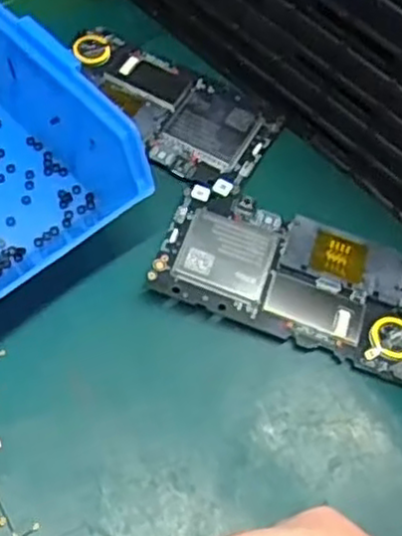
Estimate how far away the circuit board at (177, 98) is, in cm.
39.0
